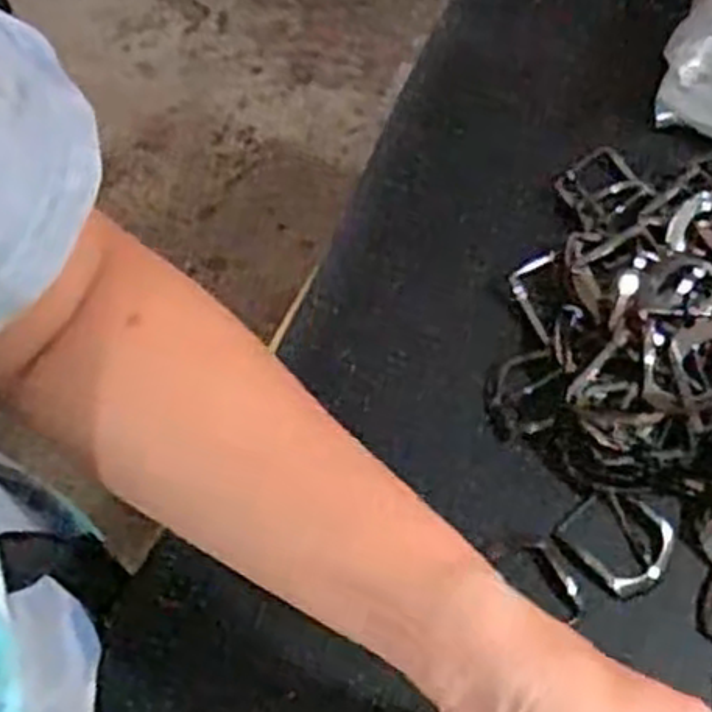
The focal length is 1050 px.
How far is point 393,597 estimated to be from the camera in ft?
1.169

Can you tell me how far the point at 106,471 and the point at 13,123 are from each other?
0.437 feet

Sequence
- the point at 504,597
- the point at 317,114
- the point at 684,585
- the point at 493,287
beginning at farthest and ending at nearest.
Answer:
the point at 317,114, the point at 493,287, the point at 684,585, the point at 504,597

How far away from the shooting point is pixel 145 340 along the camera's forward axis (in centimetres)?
37.6

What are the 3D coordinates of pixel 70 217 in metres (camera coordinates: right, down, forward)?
(-0.086, -0.042, 0.333)

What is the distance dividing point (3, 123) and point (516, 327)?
12.49 inches

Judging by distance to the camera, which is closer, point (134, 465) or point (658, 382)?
point (134, 465)

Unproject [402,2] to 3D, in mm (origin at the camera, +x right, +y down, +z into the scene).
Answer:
(76, -561, 1676)

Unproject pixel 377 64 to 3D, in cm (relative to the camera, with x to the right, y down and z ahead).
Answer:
(3.6, -44.6, 162.1)

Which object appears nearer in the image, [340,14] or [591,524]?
[591,524]

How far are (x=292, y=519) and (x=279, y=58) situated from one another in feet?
4.469

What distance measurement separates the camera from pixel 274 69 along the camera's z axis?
5.326ft

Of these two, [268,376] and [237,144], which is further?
[237,144]

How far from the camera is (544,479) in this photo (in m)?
0.524

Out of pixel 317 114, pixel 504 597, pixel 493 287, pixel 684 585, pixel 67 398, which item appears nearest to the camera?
pixel 504 597

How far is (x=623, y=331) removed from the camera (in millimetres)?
519

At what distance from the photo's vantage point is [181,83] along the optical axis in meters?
1.650

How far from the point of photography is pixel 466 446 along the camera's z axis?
1.770ft

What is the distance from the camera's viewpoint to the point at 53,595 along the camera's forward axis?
17.41 inches

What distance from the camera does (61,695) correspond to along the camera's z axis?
426 millimetres

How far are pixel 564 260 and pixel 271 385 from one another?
23.8 centimetres

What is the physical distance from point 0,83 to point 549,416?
0.316 m

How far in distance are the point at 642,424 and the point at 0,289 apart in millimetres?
302
